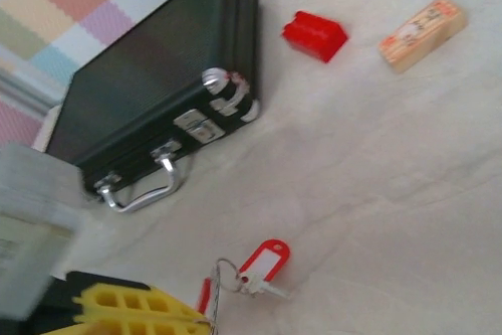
answer left or right: which way must the black case at pixel (129,99) move to be horizontally centred in the image?
Answer: Right.
Considering only the vertical axis of the image, is the red block at pixel (318,36) down or up from the black case at pixel (129,99)?
Answer: Up.
In the wrist camera image, does the black case at pixel (129,99) need to be moved right or left to be at the red block at pixel (318,36)?
Answer: Right.
Does the red block at pixel (318,36) measure more than 6cm in width? True or false?
Answer: False.
